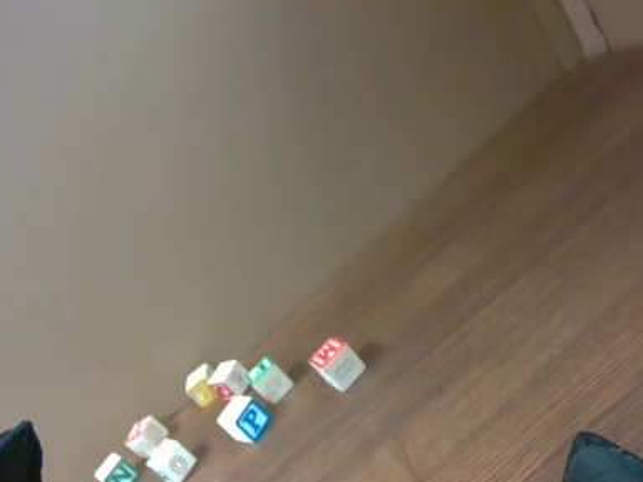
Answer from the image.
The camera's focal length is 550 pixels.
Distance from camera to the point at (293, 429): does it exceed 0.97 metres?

no

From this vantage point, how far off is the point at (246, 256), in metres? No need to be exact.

0.62 metres

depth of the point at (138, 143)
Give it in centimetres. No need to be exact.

57 centimetres

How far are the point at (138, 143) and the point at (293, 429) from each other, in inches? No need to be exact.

13 inches

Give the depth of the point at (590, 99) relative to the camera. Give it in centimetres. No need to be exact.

59 centimetres

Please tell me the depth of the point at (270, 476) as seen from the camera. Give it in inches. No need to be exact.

17 inches

